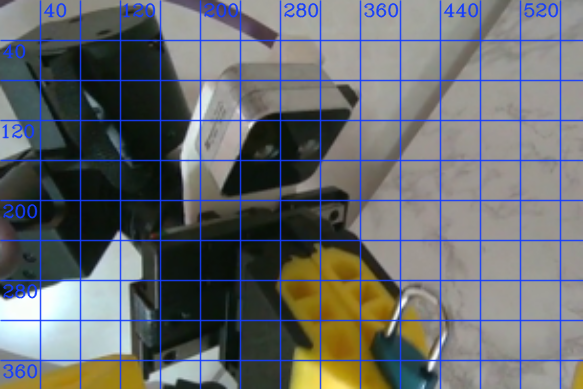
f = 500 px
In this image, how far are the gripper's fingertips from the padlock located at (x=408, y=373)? about 6.4 cm
